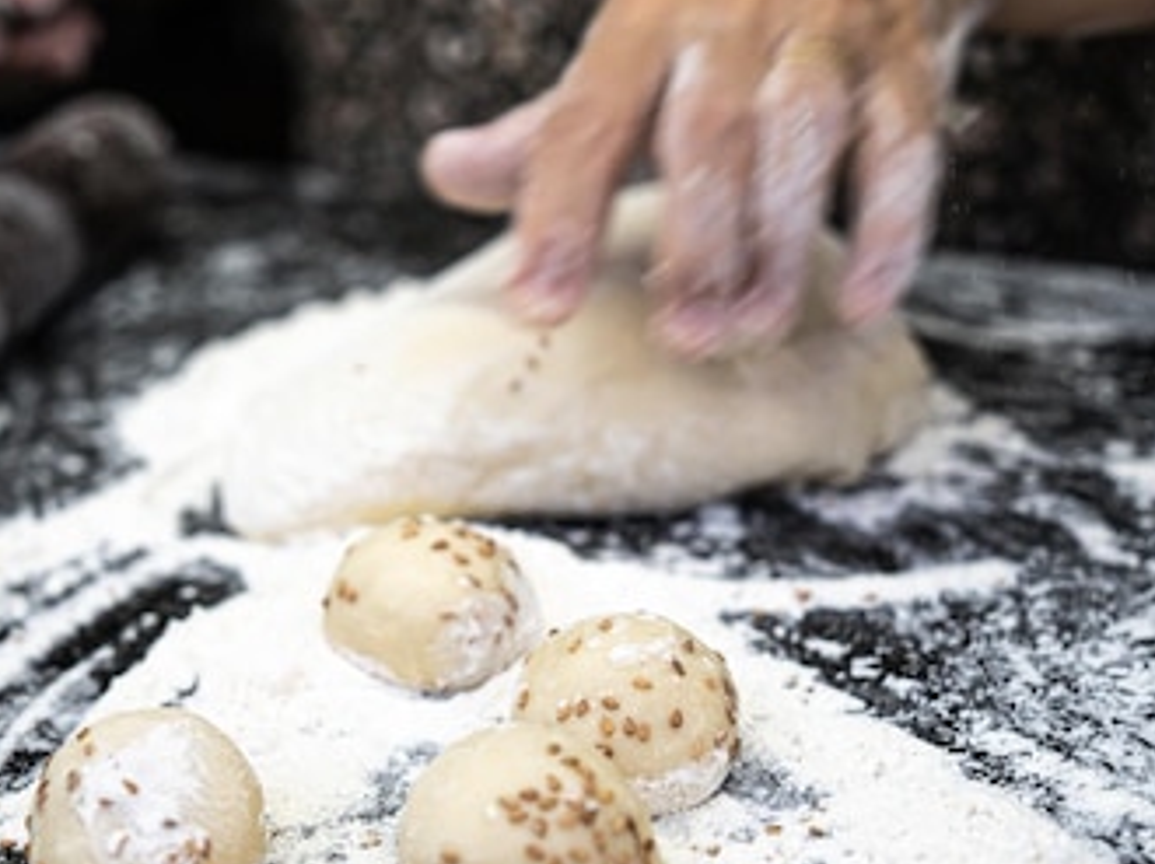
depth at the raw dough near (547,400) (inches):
31
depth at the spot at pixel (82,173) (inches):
39
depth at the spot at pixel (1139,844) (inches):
26
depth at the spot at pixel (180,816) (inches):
26
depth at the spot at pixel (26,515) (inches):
33
